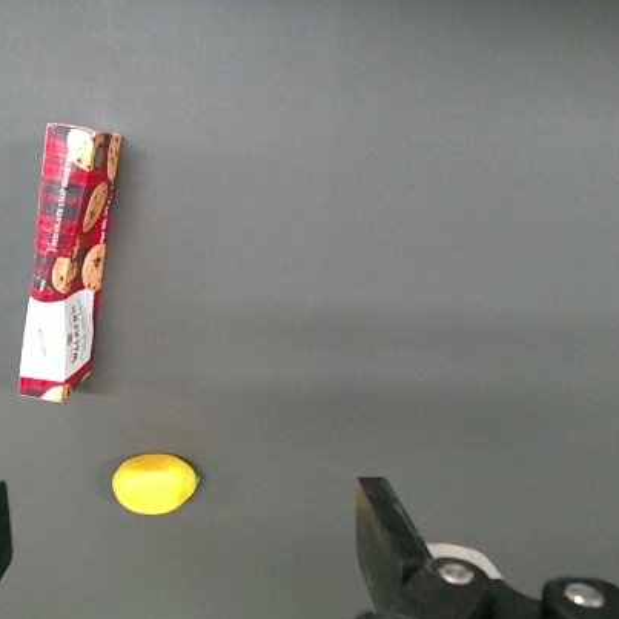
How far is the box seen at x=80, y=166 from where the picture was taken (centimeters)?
The box seen at x=80, y=166 sits about 46.6 cm away.
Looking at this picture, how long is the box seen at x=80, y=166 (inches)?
Roughly 9.0 in at its longest.
